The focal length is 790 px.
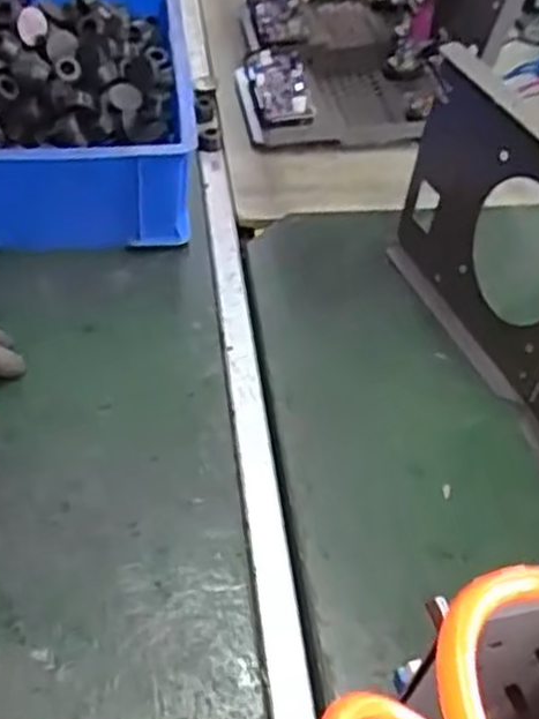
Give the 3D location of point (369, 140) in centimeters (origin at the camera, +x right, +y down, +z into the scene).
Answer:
(8.5, -19.1, 78.2)

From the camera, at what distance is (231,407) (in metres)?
0.522

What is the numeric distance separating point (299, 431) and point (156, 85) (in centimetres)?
29.6

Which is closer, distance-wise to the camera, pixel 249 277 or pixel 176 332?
pixel 176 332

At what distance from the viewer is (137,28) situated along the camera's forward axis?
685mm

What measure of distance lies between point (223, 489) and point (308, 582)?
7.8 cm

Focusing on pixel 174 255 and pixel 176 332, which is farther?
pixel 174 255

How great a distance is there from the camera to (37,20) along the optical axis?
0.622 metres

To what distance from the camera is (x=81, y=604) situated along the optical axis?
0.410 metres

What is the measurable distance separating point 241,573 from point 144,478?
8.5cm

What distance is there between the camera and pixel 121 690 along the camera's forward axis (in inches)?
14.66

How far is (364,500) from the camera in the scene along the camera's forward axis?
47.5 centimetres

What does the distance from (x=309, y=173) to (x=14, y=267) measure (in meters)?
0.273

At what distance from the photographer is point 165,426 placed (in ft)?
1.636

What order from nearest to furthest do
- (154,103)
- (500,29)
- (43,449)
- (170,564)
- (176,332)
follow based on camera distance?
(170,564) < (43,449) < (176,332) < (154,103) < (500,29)

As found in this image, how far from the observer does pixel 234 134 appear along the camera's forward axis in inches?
29.73

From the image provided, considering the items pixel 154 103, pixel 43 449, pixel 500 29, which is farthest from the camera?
pixel 500 29

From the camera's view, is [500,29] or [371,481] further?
[500,29]

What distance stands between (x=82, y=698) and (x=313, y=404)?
244 mm

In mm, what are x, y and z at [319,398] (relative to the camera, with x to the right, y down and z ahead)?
(31, 28, 533)

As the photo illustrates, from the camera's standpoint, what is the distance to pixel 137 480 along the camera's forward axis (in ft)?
1.533

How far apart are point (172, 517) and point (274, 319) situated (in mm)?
183

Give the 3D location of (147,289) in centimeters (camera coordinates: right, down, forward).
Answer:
(-9.2, -5.0, 59.6)
